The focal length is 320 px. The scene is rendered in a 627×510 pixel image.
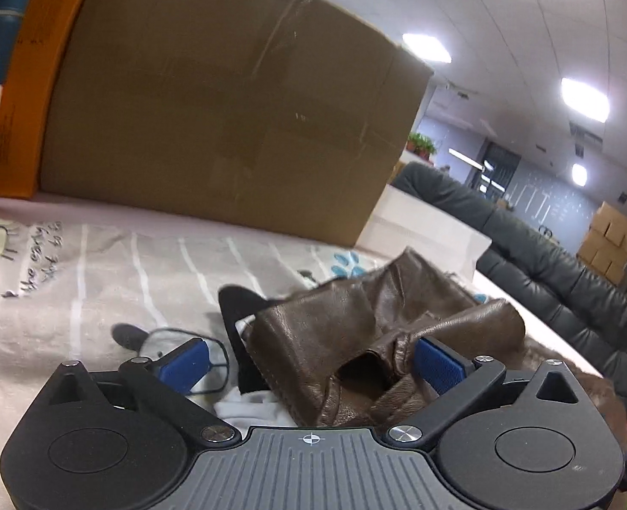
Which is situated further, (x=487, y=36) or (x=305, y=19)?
(x=487, y=36)

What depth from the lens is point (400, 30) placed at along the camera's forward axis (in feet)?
10.217

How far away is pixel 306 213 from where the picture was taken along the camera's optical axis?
1.023ft

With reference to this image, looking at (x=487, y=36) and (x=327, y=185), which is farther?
(x=487, y=36)

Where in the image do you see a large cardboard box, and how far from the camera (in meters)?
(227, 118), 0.224 meters

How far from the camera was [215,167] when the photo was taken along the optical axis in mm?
245

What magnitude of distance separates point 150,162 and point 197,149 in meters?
0.040

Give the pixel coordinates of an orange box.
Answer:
(30,97)

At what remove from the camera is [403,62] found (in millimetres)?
269

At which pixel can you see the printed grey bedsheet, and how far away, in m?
(77, 293), 0.143 m

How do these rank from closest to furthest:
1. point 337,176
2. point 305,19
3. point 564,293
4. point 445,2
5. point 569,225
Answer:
point 305,19, point 337,176, point 564,293, point 445,2, point 569,225

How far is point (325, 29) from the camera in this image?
8.57 inches

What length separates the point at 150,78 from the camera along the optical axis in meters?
0.184

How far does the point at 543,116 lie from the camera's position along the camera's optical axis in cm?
317.5

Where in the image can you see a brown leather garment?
(355, 332)

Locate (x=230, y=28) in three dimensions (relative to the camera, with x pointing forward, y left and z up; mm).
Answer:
(184, 61, 168)

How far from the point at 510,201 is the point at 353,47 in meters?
5.977

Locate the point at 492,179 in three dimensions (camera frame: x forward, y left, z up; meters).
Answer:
(5.104, -3.333, 1.423)

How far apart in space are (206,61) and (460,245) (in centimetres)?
43.0

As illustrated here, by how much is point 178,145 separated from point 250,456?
230mm

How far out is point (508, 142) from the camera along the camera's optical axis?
464.3 cm
